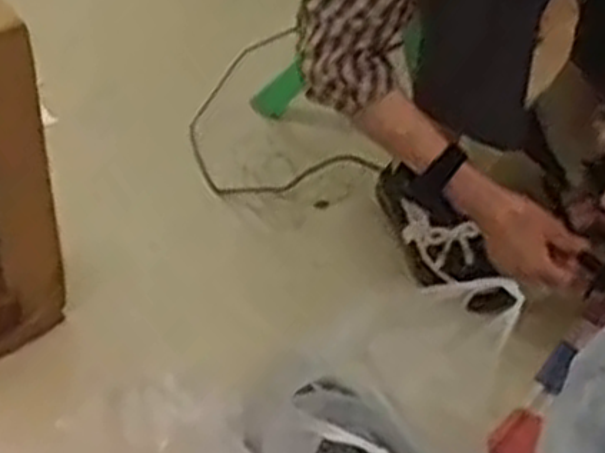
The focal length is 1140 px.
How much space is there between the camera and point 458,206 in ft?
3.876

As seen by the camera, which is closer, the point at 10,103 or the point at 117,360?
the point at 10,103

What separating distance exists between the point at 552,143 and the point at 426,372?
437 millimetres

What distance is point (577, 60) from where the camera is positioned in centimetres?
120.2

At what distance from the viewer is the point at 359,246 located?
1333mm

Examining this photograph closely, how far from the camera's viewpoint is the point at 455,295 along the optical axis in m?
1.013

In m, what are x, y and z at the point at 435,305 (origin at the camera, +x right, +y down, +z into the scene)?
(0.118, 0.070, 1.036)

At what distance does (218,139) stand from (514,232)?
51.2 centimetres

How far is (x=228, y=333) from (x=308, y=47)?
0.408m

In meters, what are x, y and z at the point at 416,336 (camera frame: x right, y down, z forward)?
(0.104, 0.101, 1.063)

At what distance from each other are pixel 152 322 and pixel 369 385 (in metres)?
0.394

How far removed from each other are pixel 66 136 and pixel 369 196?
0.431m

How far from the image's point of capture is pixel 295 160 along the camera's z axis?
4.922 feet

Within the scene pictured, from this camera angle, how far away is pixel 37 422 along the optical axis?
126.3 centimetres

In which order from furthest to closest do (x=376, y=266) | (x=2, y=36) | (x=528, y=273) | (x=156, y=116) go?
1. (x=156, y=116)
2. (x=376, y=266)
3. (x=528, y=273)
4. (x=2, y=36)

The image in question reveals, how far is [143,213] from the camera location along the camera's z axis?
1.404 metres

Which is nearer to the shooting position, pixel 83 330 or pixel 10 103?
pixel 10 103

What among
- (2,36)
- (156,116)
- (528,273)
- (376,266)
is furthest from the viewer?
(156,116)

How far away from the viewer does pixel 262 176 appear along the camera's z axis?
1.511m

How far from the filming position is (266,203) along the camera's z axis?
53.94 inches

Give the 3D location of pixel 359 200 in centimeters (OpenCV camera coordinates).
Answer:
(6.5, -3.0, 132.4)

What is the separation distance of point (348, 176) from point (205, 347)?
0.270m
